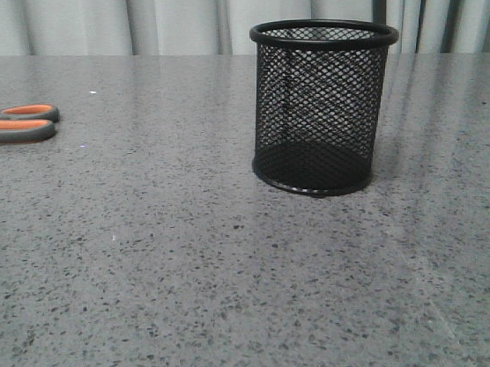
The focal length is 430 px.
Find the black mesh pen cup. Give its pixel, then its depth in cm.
(319, 101), 24.9 cm
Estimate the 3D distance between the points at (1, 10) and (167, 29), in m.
0.247
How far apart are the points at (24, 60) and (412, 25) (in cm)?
60.4
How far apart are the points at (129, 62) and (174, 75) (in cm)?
7.3
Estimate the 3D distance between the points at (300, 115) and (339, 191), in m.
0.055
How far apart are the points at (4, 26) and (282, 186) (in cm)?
56.1
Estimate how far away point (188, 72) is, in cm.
68.5
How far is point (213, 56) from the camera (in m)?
0.682
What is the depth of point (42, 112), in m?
0.410
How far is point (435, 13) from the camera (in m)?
0.673
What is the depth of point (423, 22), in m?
0.681
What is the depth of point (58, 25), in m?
0.693
